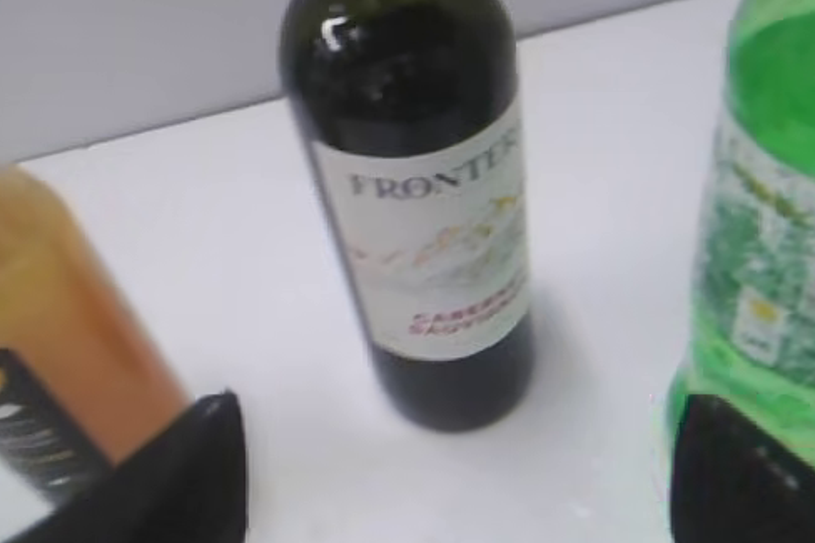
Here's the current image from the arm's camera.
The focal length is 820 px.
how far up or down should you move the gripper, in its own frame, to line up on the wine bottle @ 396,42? Up: 0.050 m.
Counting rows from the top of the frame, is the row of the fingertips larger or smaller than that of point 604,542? Smaller.
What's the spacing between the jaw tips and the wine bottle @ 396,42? 0.096 m.
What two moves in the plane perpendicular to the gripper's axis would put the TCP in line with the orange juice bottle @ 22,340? Left: 0.112 m, down: 0.028 m.
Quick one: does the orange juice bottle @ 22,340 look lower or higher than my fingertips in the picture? Higher.
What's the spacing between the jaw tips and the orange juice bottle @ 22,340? 0.148 m.
